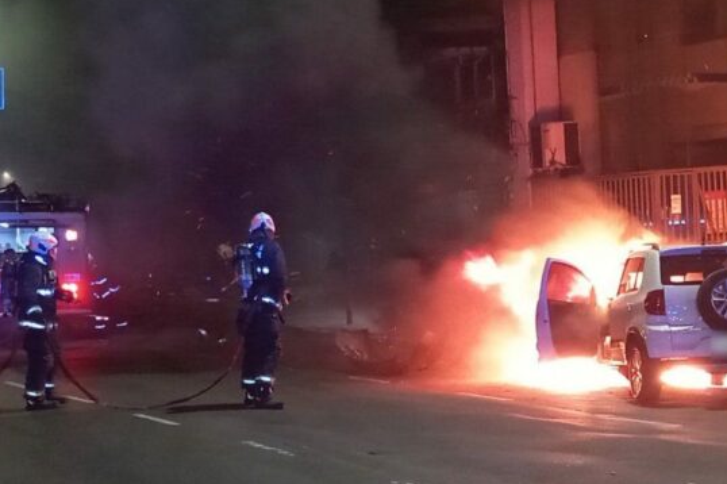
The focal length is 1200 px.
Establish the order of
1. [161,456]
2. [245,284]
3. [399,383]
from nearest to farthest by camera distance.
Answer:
[161,456] < [245,284] < [399,383]

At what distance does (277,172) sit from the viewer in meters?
23.2

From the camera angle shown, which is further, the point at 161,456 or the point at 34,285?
the point at 34,285

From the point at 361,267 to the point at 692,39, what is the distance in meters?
10.5

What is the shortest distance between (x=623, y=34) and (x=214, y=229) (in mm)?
10627

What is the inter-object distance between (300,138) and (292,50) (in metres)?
4.68

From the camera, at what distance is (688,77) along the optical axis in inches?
908

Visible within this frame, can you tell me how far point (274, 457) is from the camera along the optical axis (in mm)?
8399

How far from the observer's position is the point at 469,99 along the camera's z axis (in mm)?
22431

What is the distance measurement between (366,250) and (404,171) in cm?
131

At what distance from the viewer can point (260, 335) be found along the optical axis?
421 inches

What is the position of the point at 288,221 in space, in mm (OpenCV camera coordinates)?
(-1455, -406, 23219)

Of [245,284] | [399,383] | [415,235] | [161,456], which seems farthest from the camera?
[415,235]

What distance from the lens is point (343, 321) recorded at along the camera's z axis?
21.3m

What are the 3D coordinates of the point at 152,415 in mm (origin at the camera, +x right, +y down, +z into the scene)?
(-1896, 1557, 10740)

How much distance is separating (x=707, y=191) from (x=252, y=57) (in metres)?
7.26

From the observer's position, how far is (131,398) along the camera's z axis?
12167 millimetres

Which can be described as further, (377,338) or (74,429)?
(377,338)

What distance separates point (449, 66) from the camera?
73.4 ft

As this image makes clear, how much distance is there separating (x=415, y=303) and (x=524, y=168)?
776 cm

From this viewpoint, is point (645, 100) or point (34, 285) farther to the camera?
point (645, 100)

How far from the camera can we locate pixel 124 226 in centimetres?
2771

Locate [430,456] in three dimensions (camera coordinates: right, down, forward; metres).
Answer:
(0.47, 1.49, 8.34)
